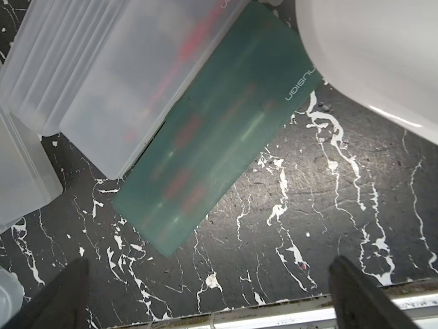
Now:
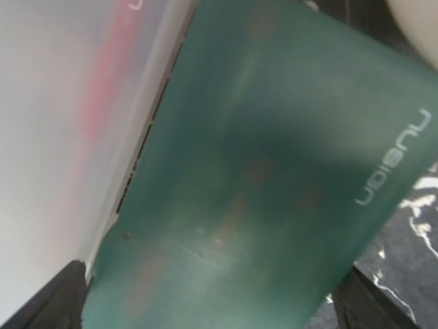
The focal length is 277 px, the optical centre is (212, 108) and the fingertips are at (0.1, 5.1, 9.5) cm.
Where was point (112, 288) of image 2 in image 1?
[175, 125]
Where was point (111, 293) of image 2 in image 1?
[174, 127]
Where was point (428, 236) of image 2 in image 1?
[323, 145]
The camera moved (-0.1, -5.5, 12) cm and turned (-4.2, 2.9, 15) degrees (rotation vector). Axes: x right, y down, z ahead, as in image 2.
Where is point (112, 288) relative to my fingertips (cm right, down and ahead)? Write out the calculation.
Same point in image 1: (175, 125)
Lens distortion: small
Without the rotation = (175, 125) rotated by (4.2, -2.9, -15) degrees = (164, 116)
Parallax in y = 116 - 288 = -172 px
Pixels from centre = 116 - 108 = 8 px
Depth = (focal length * move down - pixels from centre * move ahead) / parallax = (277 * (-5.5) - 8 * 12) / (-172) = (-1523.5 - 96) / (-172) = -1619.5 / (-172) = 9.4 cm
Right of the camera: about -3.4 cm
Down from the camera: about 5.7 cm
From the fingertips = (right, down, depth) - fingertips = (-3.4, 5.7, 9.4) - (0.1, 5.1, 9.5) = (-3.5, 0.6, -0.1) cm
Between the fingers? maybe
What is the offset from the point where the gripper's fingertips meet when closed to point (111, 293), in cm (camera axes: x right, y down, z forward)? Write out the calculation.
Same point in image 1: (174, 127)
Lens distortion: small
Without the rotation = (174, 127) rotated by (4.2, -2.9, -15) degrees = (164, 118)
Parallax in y = 118 - 293 = -175 px
Pixels from centre = 118 - 108 = 10 px
Depth = (focal length * move down - pixels from centre * move ahead) / parallax = (277 * (-5.5) - 10 * 12) / (-175) = (-1523.5 - 120) / (-175) = -1643.5 / (-175) = 9.4 cm
Right of the camera: about -3.4 cm
Down from the camera: about 5.8 cm
From the fingertips = (right, down, depth) - fingertips = (-3.4, 5.8, 9.4) - (0.1, 5.1, 9.5) = (-3.5, 0.7, -0.1) cm
Between the fingers? maybe
